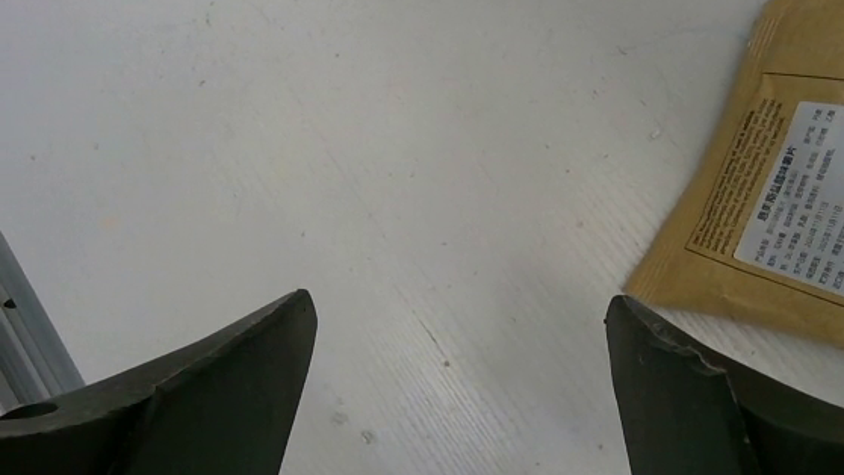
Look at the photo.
the tan pouch at column 819, row 226 fingertip range: 12.9 centimetres
